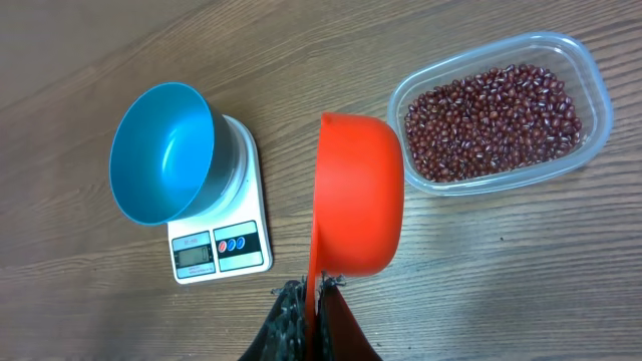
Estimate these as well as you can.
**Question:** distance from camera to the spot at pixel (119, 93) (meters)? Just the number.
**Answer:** 0.585

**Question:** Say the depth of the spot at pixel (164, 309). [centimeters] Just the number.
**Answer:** 46.0

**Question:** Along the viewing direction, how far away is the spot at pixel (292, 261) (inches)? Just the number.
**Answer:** 15.5

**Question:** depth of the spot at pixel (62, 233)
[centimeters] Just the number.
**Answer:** 58.5

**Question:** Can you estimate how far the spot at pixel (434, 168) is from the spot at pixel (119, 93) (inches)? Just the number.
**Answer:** 22.3

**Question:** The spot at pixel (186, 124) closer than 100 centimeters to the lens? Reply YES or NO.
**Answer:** YES.

